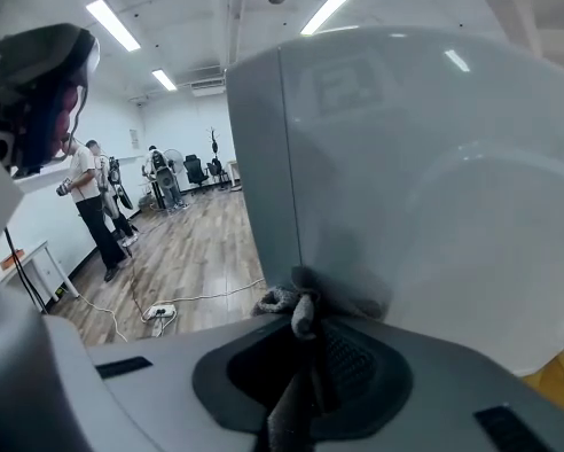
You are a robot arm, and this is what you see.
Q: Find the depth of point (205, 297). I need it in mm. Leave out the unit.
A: 1363
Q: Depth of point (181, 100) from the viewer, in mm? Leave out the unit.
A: 4207
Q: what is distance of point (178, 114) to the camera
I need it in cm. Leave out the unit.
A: 432.7
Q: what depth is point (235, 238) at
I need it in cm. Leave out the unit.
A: 219.3
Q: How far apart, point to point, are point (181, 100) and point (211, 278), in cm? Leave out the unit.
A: 541.5
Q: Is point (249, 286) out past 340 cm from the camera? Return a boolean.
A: False
